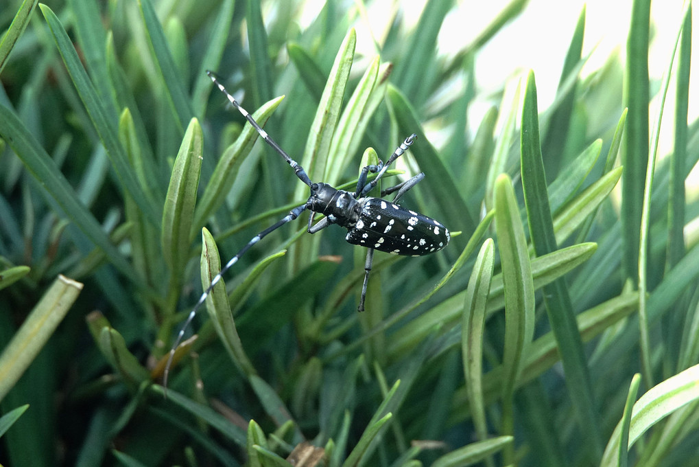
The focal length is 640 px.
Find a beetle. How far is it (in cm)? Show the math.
Position in the image: (344, 213)
Endpoints: (199, 297), (437, 221)
Apparent size = √((437 - 199)² + (297 - 221)²) = 250 px
Physical size ≈ 4.9 cm
Distance from the camera = focal length · physical size / apparent size = 640 · 4.9 / 250 = 12.5 cm
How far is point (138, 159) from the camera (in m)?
0.113
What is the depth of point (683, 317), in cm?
11.4
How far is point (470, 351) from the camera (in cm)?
10.2
